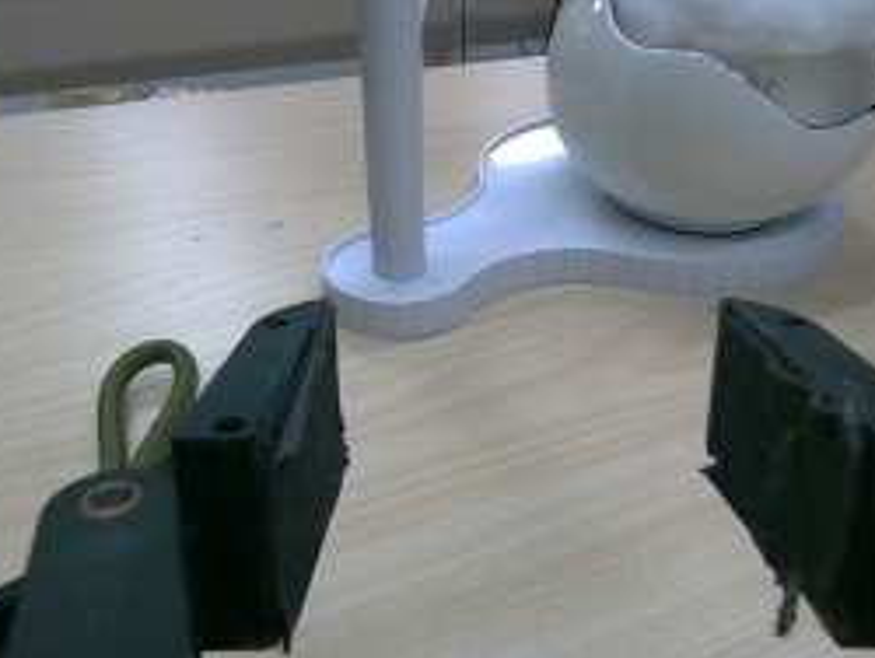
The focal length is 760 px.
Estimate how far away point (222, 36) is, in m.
1.51
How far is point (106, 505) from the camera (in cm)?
6.6
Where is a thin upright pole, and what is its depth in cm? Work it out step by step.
Pixel: (390, 75)
Opposite edges: (360, 81), (420, 78)
Span in pixels = sqrt((420 - 360)^2 + (81 - 78)^2) = 60 px
Actual span: about 1.9 cm
Distance from the camera = focal length * actual span / span in pixels = 760 * 1.9 / 60 = 24.1 cm
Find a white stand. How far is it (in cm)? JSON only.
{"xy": [547, 239], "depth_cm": 30.5}
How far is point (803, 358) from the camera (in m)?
0.09
